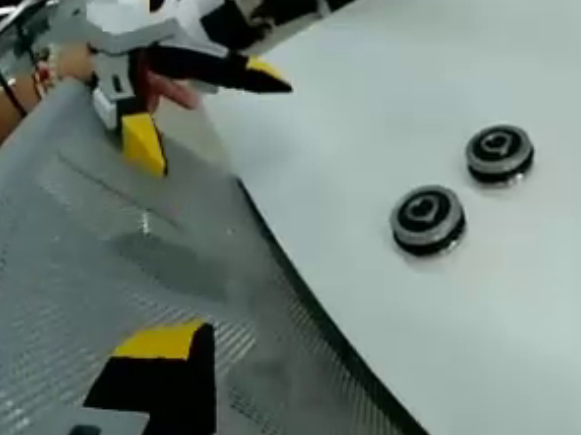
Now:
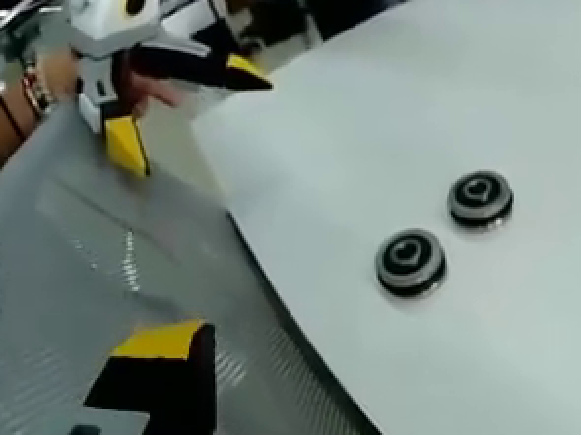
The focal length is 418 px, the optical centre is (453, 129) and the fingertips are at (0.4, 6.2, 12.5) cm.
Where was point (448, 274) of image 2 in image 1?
[467, 231]
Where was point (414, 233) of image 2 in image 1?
[431, 189]
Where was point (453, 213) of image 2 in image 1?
[471, 168]
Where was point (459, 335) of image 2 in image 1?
[480, 296]
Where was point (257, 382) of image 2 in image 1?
[266, 351]
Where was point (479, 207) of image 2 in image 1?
[498, 161]
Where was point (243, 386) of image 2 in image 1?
[252, 356]
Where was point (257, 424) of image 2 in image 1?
[267, 397]
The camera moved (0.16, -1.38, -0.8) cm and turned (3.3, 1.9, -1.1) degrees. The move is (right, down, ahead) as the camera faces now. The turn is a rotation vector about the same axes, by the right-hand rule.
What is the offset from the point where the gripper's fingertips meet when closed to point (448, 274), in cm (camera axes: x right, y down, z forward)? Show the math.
In image 1: (467, 231)
Lens distortion: too large to triangulate
Depth: about 24.2 cm
Right of the camera: about -0.3 cm
Down from the camera: about 8.8 cm
From the fingertips = (right, down, depth) - fingertips = (-0.3, 8.8, 24.2) - (0.4, 6.2, 12.5) = (-0.7, 2.6, 11.7) cm
Between the fingers? no
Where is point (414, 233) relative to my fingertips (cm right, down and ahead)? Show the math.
In image 1: (431, 189)
Lens distortion: small
Corrected for the turn = (431, 189) rotated by (-3.3, -1.9, 1.1) degrees = (415, 213)
Parallax in y = 213 - 233 = -20 px
Pixels from centre = 213 - 129 = 84 px
Depth = (focal length * move down - pixels from centre * move ahead) / parallax = (418 * (-1.38) - 84 * (-0.8)) / (-20) = (-576.84 - (-67.2)) / (-20) = -509.64 / (-20) = 25.5 cm
Right of the camera: about -2.4 cm
Down from the camera: about 6.5 cm
From the fingertips = (right, down, depth) - fingertips = (-2.4, 6.5, 25.5) - (0.4, 6.2, 12.5) = (-2.8, 0.3, 13.0) cm
Between the fingers? no
